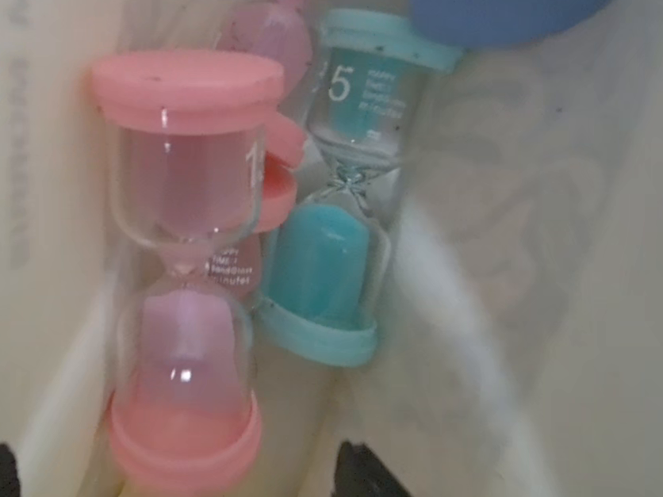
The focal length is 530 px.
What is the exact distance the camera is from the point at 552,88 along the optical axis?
14.0 centimetres

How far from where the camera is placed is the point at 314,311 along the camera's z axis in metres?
0.18

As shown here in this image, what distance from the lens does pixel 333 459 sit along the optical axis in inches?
8.07

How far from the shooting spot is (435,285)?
170 mm

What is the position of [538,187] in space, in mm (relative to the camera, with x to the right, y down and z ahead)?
(47, -15, 143)

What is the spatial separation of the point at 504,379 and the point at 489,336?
0.01 m

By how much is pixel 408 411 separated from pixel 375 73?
94 mm

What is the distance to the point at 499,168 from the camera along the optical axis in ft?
0.50

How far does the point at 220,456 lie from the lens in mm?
146

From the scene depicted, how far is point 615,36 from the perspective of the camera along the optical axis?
12.6cm

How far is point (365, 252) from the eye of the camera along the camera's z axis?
17.7 centimetres

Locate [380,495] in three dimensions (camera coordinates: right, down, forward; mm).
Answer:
(6, 33, 88)

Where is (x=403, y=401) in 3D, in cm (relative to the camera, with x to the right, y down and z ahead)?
(1.9, 4.2, 18.0)

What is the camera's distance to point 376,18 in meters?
0.15

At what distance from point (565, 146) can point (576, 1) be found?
0.03 meters
